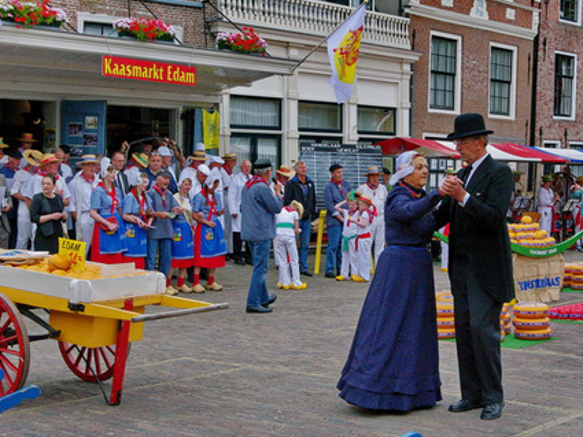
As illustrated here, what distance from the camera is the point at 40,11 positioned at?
572 inches

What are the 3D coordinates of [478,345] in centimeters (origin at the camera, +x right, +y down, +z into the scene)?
(133, 91, 669)

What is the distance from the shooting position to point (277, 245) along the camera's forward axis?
48.5 ft

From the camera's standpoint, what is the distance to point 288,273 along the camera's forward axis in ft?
49.0

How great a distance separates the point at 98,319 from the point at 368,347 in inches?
77.7

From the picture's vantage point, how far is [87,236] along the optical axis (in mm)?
13651

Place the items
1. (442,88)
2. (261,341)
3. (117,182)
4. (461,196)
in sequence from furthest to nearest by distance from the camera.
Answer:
1. (442,88)
2. (117,182)
3. (261,341)
4. (461,196)

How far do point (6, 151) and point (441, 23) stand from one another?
42.8 ft

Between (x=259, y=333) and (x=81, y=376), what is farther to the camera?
(x=259, y=333)

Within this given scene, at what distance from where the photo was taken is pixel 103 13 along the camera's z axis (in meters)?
18.2

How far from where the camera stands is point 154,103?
18634 mm

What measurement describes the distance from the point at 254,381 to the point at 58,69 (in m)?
9.62

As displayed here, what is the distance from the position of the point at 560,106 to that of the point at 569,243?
18043mm

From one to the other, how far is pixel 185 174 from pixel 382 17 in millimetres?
9936

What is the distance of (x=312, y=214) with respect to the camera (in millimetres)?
17290

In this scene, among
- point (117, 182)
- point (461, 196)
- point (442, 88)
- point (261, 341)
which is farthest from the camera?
point (442, 88)

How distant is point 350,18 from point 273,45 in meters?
4.22

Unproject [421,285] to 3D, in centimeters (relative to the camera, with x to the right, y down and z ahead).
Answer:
(95, 49, 685)

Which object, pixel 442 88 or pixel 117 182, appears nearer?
pixel 117 182

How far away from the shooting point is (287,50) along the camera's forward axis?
69.6 feet

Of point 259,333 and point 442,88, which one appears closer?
point 259,333

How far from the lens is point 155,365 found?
28.8 feet

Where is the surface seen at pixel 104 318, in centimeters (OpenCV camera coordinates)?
(-135, 73, 700)
